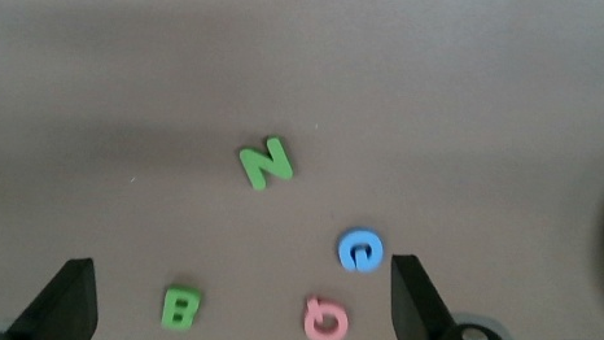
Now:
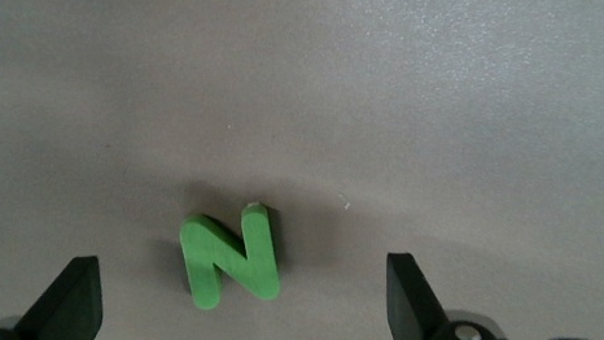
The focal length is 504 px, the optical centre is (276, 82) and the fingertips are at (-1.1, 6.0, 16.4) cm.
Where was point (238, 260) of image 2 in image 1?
[270, 163]
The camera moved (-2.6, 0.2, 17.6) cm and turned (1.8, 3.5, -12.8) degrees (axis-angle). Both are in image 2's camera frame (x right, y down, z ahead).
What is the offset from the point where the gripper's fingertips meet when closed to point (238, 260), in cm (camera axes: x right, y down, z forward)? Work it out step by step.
Same point in image 1: (270, 163)
Lens distortion: small
Without the rotation = (270, 163) rotated by (-1.8, -3.5, 12.8) degrees = (220, 173)
Disparity in y = 173 - 260 = -87 px
Pixels from centre = 173 - 82 = 91 px
Depth = (focal length * move down - pixels from centre * move ahead) / disparity = (504 * 0.2 - 91 * 17.6) / (-87) = (100.8 - 1601.6) / (-87) = -1500.8 / (-87) = 17.3 cm
Right of the camera = (x - centre x) * depth / focal length = (238 - 276) * 17.3 / 504 = -1.3 cm
Down from the camera = (y - centre y) * depth / focal length = (260 - 82) * 17.3 / 504 = 6.1 cm
Offset = (right, down, depth) - fingertips = (-1.3, 6.1, 17.3) - (-1.1, 6.0, 16.4) = (-0.2, 0.1, 0.9) cm
Between the fingers? maybe
